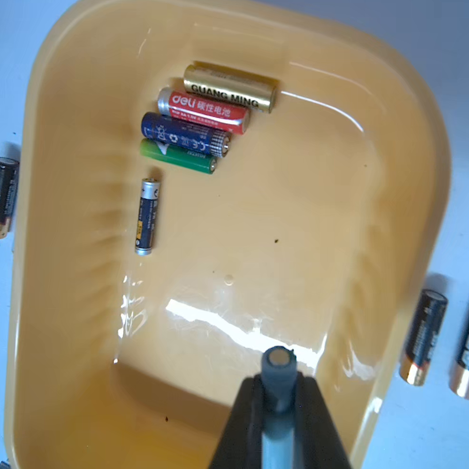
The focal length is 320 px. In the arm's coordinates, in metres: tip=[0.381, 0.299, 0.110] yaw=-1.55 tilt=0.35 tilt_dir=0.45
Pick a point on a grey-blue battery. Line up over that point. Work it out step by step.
Grey-blue battery: pixel (280, 362)
Where the gripper would land: (274, 394)
Offset right in the picture ≈ 0.002 m
Offset up in the picture ≈ 0.013 m
Picture right, in the arm's axes = (cos(yaw), sin(yaw)) = (cos(-1.55), sin(-1.55)) = (0.021, -1.000)
Picture up, in the arm's axes = (-sin(yaw), cos(yaw)) = (1.000, 0.021)
Move = offset right × picture right + offset up × picture up = 0.002 × (0.021, -1.000) + 0.013 × (1.000, 0.021) = (0.013, -0.002) m
Target = tip + move = (0.381, 0.299) + (0.013, -0.002) = (0.394, 0.297) m
Distance to move = √(0.013² + (-0.002)²) = 0.013 m
Lined up already (within 0.02 m)? 0.013 < 0.02, so yes
